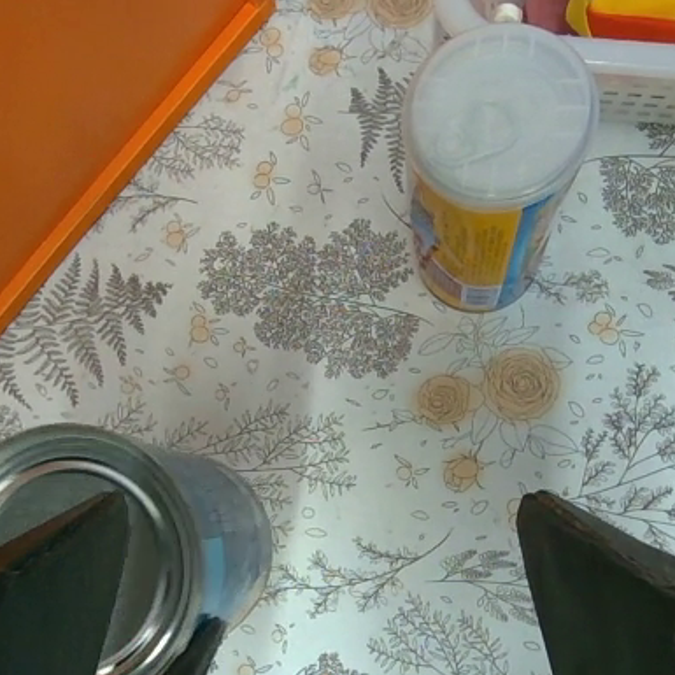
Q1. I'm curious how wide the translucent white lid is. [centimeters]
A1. 6.4 cm.

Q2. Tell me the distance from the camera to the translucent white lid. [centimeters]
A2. 23.0 cm.

